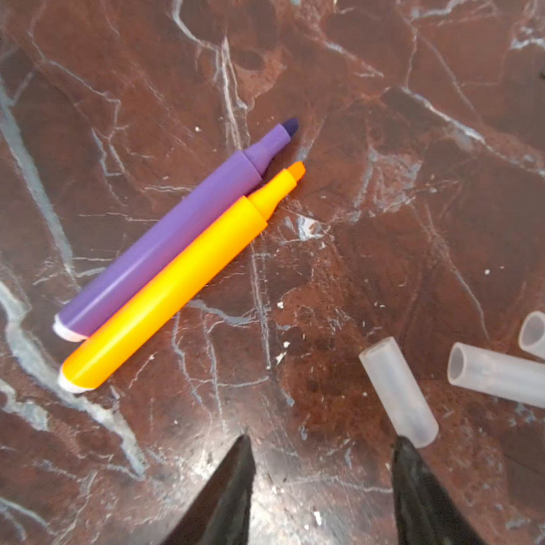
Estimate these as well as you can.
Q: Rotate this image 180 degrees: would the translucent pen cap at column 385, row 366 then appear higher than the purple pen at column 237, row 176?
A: yes
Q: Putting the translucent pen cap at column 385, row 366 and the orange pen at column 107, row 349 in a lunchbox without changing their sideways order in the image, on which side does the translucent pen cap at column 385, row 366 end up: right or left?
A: right
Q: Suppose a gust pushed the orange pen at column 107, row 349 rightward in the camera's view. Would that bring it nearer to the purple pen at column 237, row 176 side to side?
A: yes
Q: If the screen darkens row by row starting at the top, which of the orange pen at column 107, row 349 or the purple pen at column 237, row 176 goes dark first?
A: the purple pen
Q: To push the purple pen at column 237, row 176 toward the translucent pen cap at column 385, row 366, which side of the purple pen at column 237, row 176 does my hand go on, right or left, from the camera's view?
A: left
